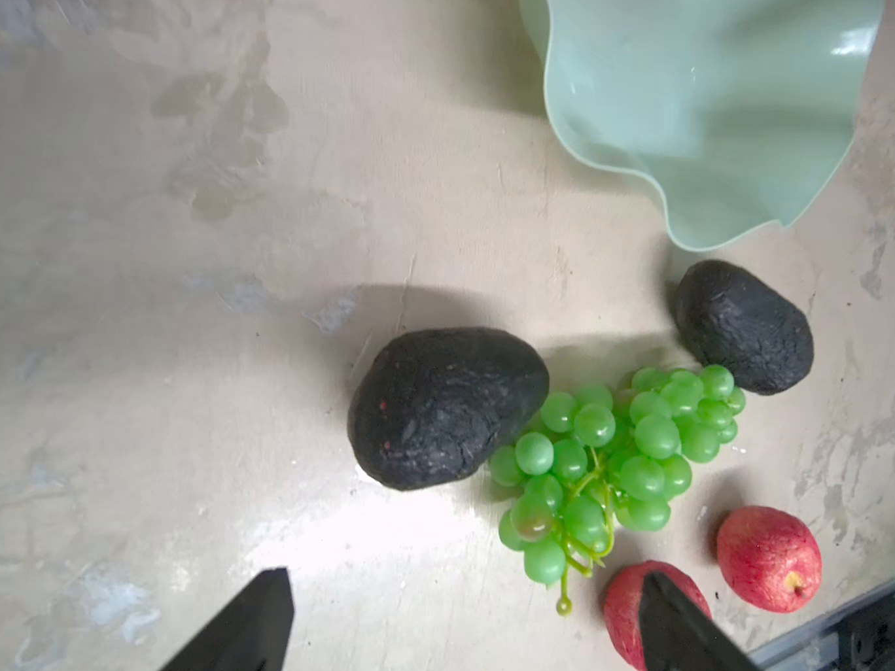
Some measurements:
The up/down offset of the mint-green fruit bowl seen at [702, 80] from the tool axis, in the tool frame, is 10.4 cm up.
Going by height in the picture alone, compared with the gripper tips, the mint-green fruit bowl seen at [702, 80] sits higher.
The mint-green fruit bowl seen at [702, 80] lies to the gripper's right.
